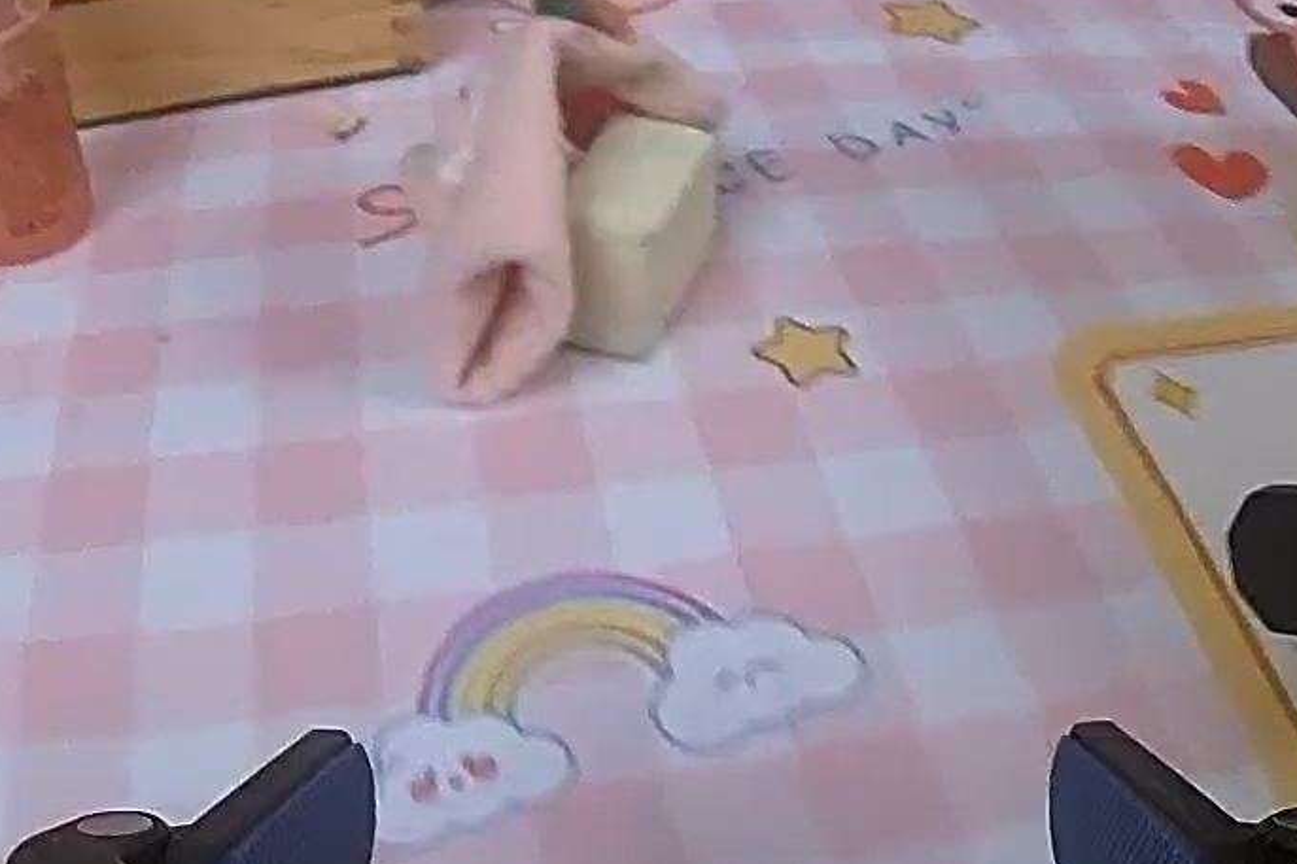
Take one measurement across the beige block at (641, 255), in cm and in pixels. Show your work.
Physical size ≈ 6.2 cm
Opposite edges: (638, 360), (646, 116)
Size in the image = √((646 - 638)² + (360 - 116)²) = 244 px
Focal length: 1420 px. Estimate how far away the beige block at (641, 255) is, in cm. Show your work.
Depth = focal length × physical size / size in the image = 1420 × 6.2 / 244 = 36.1 cm
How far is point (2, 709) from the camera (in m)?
0.262
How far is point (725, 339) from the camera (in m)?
0.361
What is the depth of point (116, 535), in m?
0.299
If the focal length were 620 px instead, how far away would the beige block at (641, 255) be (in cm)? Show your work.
Depth = focal length × physical size / size in the image = 620 × 6.2 / 244 = 15.8 cm
